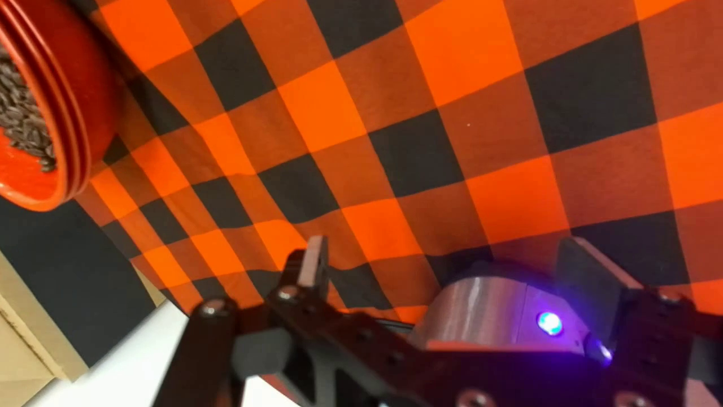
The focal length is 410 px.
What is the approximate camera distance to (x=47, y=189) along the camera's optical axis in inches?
10.84

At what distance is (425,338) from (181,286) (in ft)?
0.86

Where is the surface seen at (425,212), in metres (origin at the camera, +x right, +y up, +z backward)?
(0.034, -0.004, -0.224)

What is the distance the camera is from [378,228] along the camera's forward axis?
243 millimetres

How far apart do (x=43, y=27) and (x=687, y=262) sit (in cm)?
32.2

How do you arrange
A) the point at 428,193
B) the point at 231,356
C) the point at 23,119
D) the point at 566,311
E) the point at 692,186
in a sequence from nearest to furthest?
the point at 231,356 < the point at 692,186 < the point at 566,311 < the point at 428,193 < the point at 23,119

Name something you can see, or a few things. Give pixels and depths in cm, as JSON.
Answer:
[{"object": "blue light", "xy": [549, 323], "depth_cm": 18.1}]

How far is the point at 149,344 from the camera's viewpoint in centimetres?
73.9

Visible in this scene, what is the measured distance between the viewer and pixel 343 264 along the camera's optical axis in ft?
0.89

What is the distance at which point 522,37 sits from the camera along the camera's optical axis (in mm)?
161

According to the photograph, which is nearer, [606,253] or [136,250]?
[606,253]

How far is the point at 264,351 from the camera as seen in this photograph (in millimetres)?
112

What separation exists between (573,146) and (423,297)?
0.13 meters

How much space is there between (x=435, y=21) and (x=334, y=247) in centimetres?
14.9

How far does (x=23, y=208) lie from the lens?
1.977ft

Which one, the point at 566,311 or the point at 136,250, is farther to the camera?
the point at 136,250

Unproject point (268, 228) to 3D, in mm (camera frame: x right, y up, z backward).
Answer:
(-65, -16, -286)

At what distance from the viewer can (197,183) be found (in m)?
0.29
